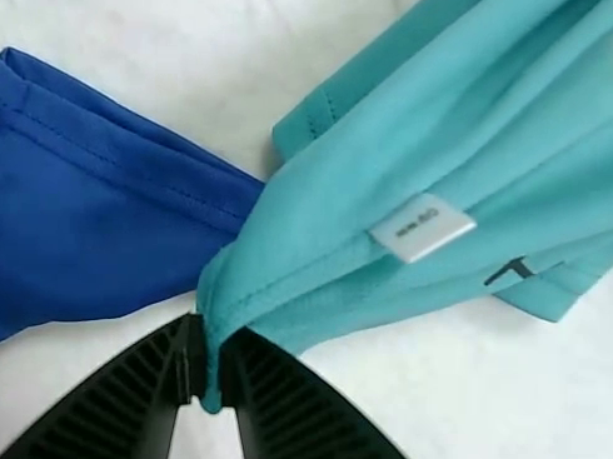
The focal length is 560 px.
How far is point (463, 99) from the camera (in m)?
0.133
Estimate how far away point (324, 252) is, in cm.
13.0
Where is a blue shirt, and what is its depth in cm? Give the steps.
Location: (25, 216)
Endpoints: (14, 49), (71, 320)
Size in the image = √((71 - 14)² + (320 - 49)²) = 277 px
Real size ≈ 8.9 cm
Depth = focal length × real size / size in the image = 560 × 8.9 / 277 = 18.0 cm
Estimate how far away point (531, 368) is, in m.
0.184
